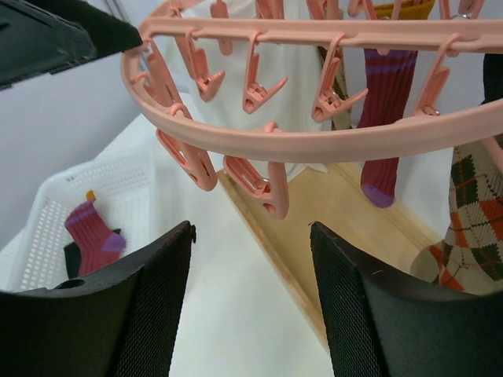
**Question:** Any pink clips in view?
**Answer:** yes

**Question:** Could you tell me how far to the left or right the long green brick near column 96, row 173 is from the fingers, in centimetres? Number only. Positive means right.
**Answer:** not in frame

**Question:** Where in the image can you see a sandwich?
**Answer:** no sandwich visible

